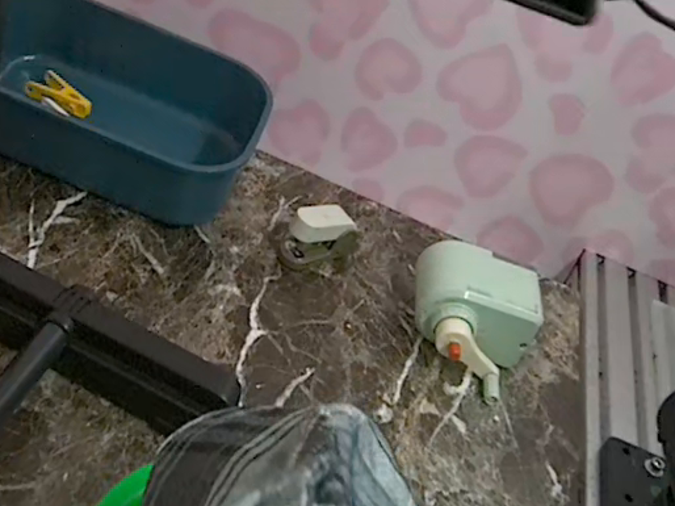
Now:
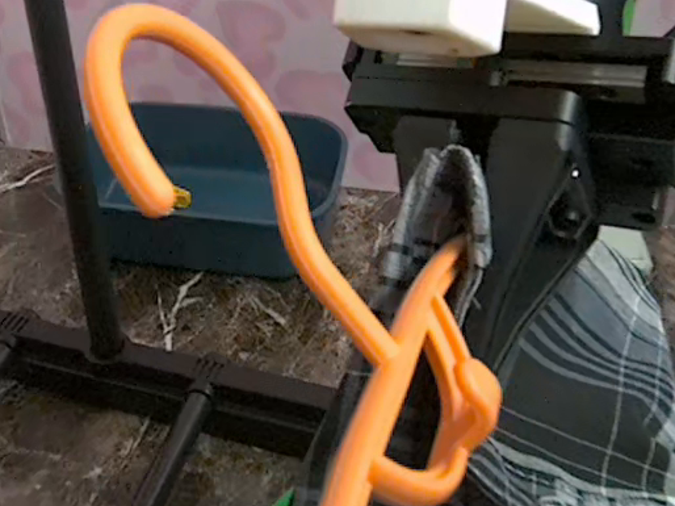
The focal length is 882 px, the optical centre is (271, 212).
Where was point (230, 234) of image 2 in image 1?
[128, 162]
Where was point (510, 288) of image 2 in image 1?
moved
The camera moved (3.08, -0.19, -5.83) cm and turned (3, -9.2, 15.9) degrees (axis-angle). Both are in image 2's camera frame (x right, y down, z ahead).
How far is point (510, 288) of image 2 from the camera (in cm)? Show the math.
In image 1: it moved, so can't triangulate
Depth by eye ~ 24.4 cm
